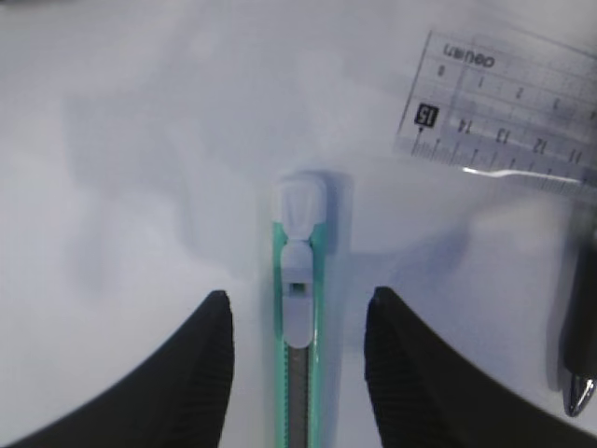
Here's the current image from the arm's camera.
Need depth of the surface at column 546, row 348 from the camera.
~14.3 centimetres
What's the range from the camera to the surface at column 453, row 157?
~13.1 centimetres
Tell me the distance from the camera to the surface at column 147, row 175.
~13.8 centimetres
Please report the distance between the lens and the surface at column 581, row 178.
~12.9 centimetres
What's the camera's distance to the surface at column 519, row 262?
~13.7 centimetres
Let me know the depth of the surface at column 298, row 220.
~13.0 centimetres
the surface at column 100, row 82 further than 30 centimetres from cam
no
